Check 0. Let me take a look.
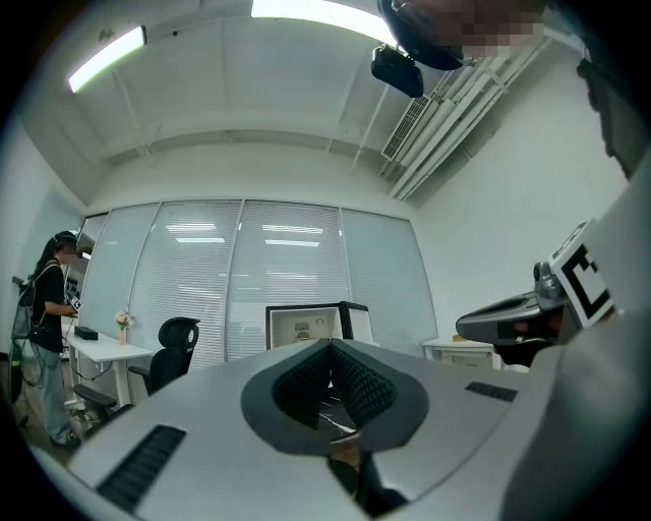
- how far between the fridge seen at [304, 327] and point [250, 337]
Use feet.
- 1.8 ft
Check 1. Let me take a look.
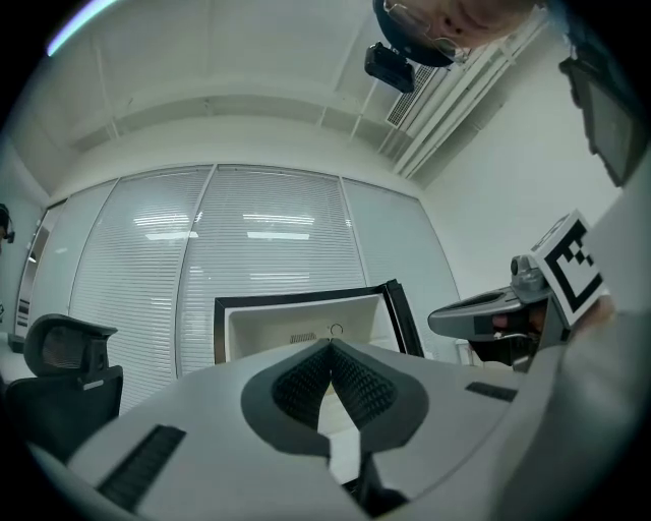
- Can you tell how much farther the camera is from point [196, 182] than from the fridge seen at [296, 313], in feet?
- 1.7 ft
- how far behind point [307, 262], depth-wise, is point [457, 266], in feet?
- 1.5 ft
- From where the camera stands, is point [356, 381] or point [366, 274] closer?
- point [356, 381]
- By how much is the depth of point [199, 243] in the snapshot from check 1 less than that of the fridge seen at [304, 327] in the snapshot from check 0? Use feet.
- 0.7 ft
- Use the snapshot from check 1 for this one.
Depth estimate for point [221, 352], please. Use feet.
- 0.7 ft
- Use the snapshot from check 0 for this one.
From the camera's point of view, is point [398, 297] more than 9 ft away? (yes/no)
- no
